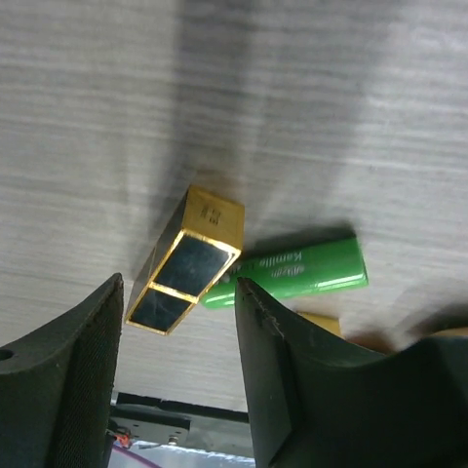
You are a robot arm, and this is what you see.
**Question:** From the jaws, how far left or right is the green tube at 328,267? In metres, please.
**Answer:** right: 0.054m

